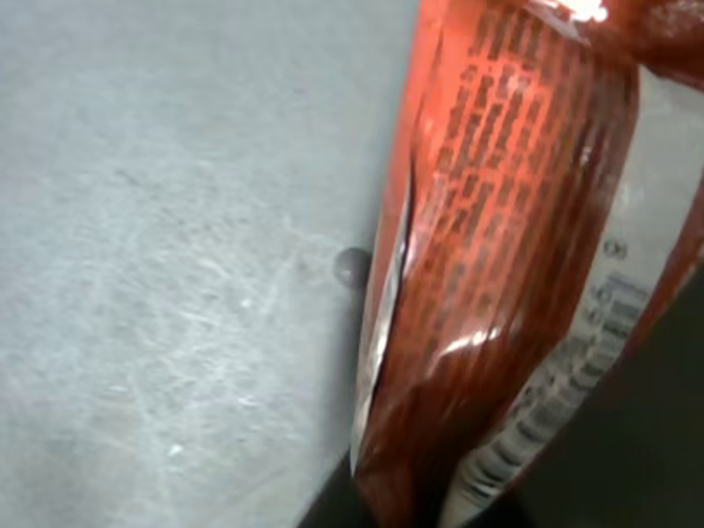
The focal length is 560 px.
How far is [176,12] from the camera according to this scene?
0.263ft

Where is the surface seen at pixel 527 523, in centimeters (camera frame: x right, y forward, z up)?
(2.0, 6.3, -3.0)

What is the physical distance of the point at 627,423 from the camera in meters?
0.089

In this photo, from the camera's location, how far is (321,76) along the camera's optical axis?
0.262ft

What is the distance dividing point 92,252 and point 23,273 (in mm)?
12

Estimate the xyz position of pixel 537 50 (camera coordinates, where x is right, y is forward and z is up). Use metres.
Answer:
(0.023, 0.068, 0.027)

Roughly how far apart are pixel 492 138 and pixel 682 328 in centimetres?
4.7

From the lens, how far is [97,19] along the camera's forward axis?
8.2 cm

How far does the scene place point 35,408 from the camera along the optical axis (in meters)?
0.098

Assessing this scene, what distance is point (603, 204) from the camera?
69 mm

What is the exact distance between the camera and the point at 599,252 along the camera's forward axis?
69 millimetres

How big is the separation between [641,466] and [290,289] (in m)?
0.066

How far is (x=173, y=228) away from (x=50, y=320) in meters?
0.026

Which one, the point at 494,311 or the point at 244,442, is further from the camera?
the point at 244,442

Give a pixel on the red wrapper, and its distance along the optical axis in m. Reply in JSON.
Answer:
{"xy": [525, 264], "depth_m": 0.071}

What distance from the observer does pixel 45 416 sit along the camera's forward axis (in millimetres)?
98
